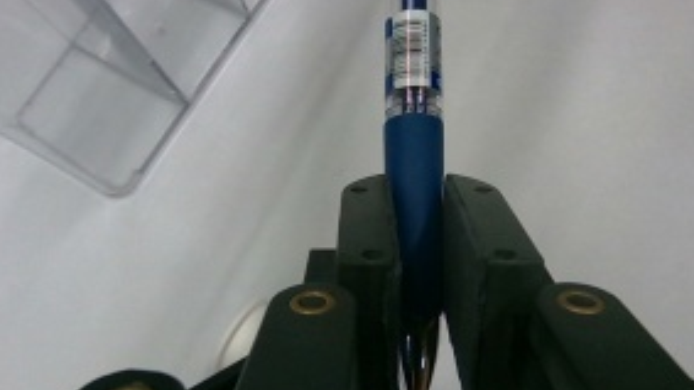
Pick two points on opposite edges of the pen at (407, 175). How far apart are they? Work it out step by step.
True span: about 1.0 cm
Opposite edges: (385, 175), (442, 176)
Apparent span = sqrt((442 - 385)^2 + (176 - 175)^2) = 57 px
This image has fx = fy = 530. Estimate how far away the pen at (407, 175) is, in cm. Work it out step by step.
Depth = focal length * true span / apparent span = 530 * 1.0 / 57 = 9.3 cm
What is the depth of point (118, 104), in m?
0.200
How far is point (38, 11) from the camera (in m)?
0.124
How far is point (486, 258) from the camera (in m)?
0.065
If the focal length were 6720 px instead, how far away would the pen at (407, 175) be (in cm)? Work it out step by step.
Depth = focal length * true span / apparent span = 6720 * 1.0 / 57 = 117.9 cm
